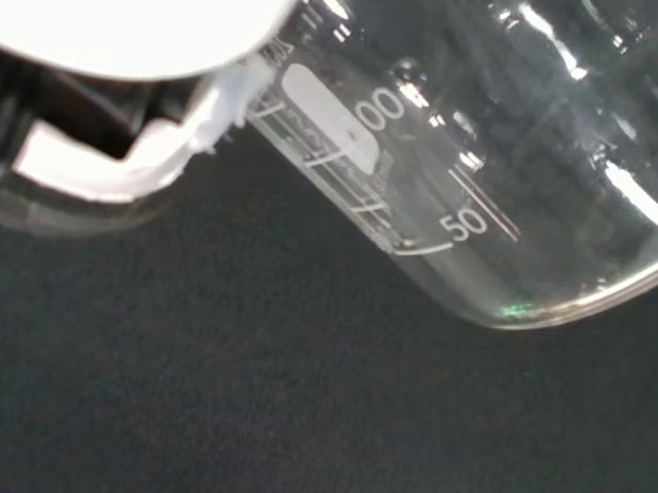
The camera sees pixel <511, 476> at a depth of 34.7 cm.
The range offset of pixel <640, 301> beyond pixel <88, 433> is 5.2 cm.
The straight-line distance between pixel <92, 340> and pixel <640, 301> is 20.4 cm.
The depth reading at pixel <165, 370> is 29.1 cm.
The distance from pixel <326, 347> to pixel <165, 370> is 5.6 cm.
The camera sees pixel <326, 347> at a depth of 30.7 cm.
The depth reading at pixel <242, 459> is 30.9 cm.
